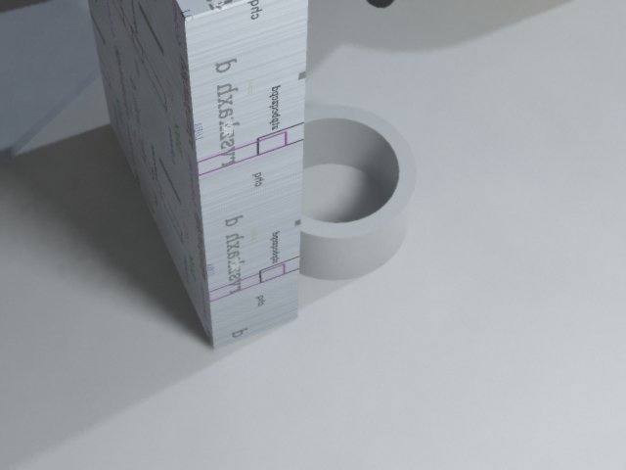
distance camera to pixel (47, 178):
78.4 centimeters
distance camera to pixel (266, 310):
71.0 centimeters
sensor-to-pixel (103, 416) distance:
69.9 centimeters
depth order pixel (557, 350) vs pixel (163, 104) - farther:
Pixel (557, 350)
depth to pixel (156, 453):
68.8 centimeters
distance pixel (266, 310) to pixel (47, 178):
17.7 centimeters
